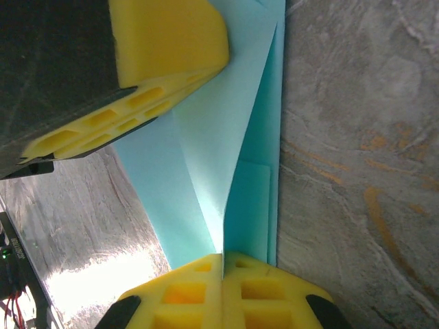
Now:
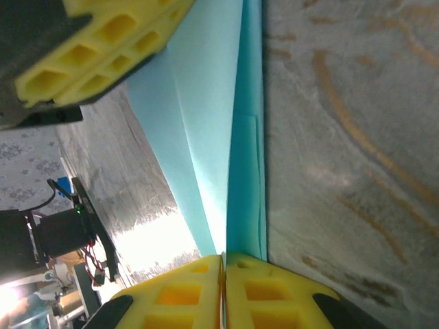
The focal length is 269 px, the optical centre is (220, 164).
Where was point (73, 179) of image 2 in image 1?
[1, 214]
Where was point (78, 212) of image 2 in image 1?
[4, 256]
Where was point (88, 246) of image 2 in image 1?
[11, 299]
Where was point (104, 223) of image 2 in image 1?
[40, 271]
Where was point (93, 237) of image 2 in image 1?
[20, 288]
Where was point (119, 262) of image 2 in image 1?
[53, 319]
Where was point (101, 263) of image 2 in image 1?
[26, 321]
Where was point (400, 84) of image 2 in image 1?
out of view
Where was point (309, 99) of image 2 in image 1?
[356, 222]
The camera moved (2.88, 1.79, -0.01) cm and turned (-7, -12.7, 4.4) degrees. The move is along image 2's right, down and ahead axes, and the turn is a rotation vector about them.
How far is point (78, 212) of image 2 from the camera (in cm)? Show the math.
Match in image 1: (4, 256)
Lens distortion: small
Corrected for the turn = (4, 256) rotated by (7, 12.7, -4.4) degrees = (98, 223)
Shift in x = 98 - 78 = 20 px
Pixels from centre = 98 - 220 = -122 px
Depth = (focal length * move right - pixels from centre * move ahead) / shift = (269 * 2.88 - (-122) * (-0.01)) / 20 = (774.72 - 1.22) / 20 = 773.5 / 20 = 38.7 cm
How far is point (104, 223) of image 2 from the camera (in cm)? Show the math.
Match in image 1: (40, 271)
Lens distortion: small
Corrected for the turn = (40, 271) rotated by (7, 12.7, -4.4) degrees = (127, 235)
Shift in x = 127 - 104 = 23 px
Pixels from centre = 127 - 220 = -93 px
Depth = (focal length * move right - pixels from centre * move ahead) / shift = (269 * 2.88 - (-93) * (-0.01)) / 23 = (774.72 - 0.93) / 23 = 773.79 / 23 = 33.6 cm
